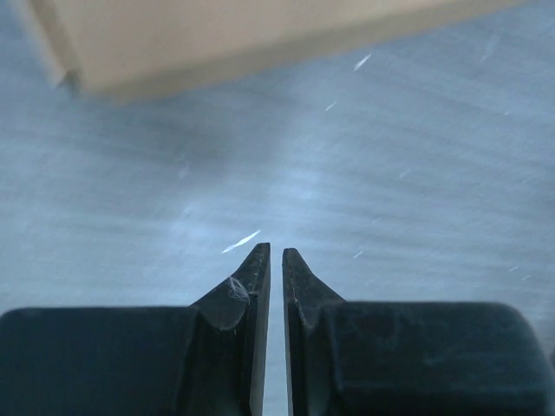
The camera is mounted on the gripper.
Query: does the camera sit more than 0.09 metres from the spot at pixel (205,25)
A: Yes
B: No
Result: A: Yes
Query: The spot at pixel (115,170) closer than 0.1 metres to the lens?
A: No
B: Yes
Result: A: No
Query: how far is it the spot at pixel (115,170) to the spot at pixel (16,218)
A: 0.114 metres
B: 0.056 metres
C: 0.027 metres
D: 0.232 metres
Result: B: 0.056 metres
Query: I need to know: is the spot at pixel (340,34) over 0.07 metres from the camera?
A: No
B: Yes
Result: B: Yes
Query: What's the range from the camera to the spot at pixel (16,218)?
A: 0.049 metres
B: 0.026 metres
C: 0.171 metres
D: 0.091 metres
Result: C: 0.171 metres
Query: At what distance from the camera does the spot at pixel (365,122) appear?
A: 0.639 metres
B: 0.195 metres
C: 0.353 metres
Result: B: 0.195 metres
